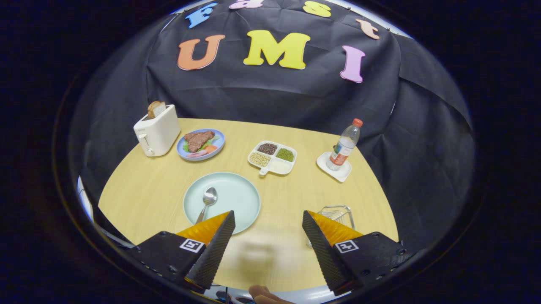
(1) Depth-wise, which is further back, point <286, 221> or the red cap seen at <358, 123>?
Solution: red cap seen at <358, 123>
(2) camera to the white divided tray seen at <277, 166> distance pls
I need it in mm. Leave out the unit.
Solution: 463
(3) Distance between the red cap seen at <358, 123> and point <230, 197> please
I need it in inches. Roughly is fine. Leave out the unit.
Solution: 18
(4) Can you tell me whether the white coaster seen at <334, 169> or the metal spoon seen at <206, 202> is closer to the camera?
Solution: metal spoon
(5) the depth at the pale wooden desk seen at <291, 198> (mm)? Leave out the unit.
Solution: 379
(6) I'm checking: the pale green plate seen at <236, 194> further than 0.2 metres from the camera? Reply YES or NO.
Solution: YES.
